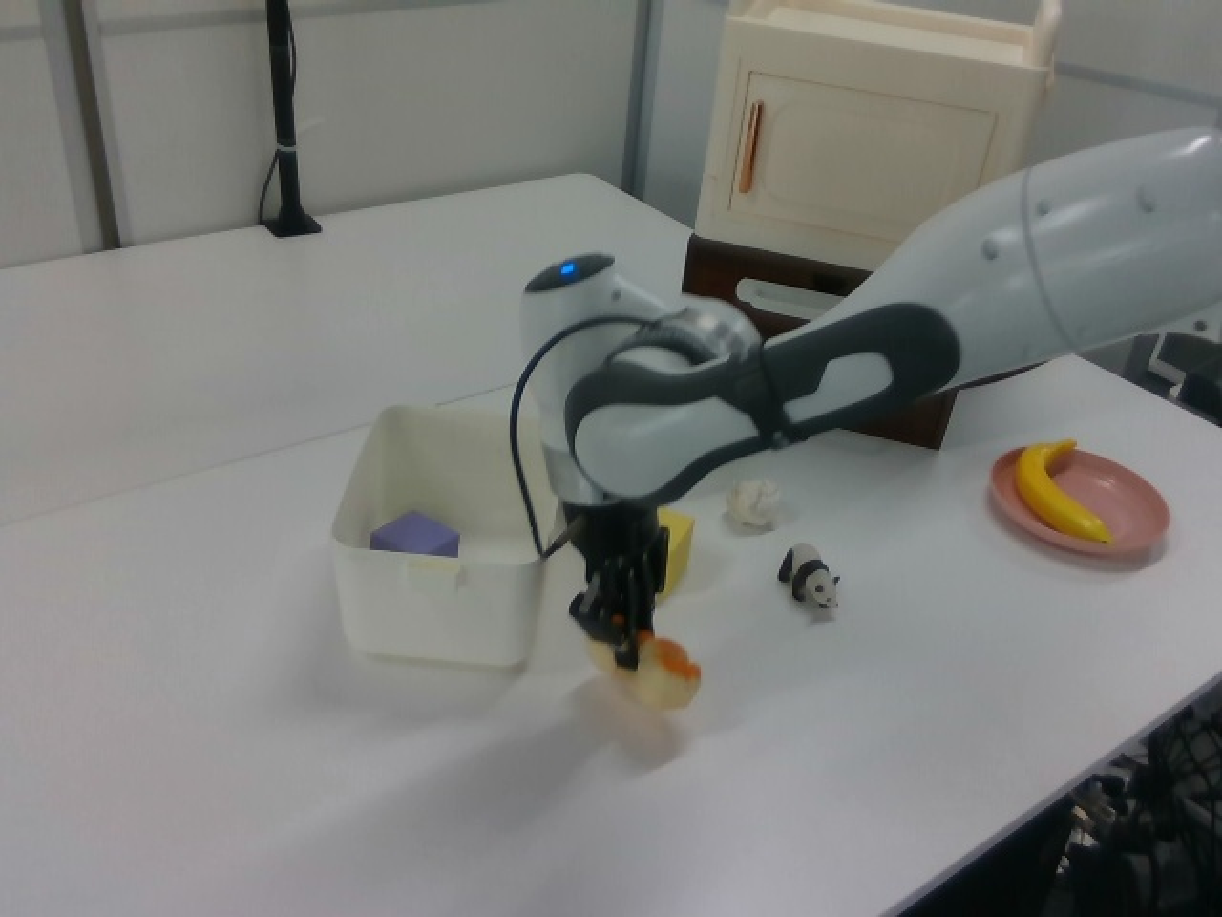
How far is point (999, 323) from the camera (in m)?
0.640
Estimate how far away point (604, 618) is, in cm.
91.8
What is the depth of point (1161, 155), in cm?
60.0
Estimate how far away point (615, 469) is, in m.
0.728
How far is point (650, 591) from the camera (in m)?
0.974
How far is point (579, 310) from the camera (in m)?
0.800
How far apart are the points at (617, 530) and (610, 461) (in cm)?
17.7
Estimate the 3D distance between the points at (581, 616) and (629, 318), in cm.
24.8
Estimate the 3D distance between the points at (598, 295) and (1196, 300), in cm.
36.9
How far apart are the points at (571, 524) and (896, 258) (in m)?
0.352
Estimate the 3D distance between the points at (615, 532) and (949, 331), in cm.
33.8
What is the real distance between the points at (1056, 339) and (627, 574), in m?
0.404
